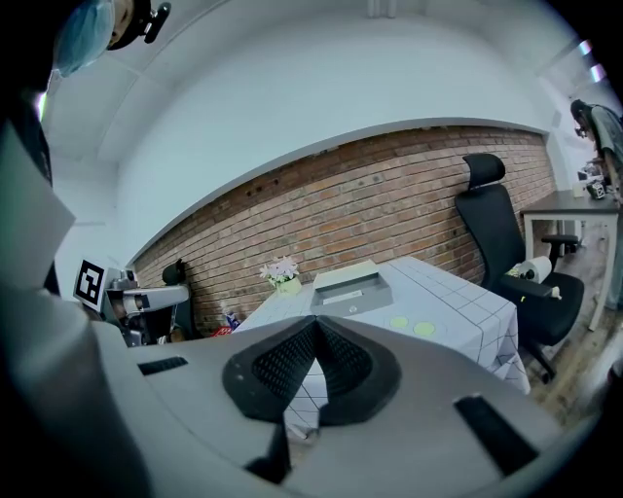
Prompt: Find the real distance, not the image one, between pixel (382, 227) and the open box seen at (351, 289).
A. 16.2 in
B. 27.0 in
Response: A

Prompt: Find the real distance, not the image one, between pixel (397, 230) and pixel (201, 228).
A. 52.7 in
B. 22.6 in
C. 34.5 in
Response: A

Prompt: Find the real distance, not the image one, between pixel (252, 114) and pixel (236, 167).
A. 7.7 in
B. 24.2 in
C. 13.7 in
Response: C

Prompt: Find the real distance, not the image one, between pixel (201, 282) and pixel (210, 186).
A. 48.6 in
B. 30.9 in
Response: B

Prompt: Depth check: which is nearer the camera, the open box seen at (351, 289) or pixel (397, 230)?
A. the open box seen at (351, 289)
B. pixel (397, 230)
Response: A

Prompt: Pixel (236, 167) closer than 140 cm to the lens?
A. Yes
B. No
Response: A

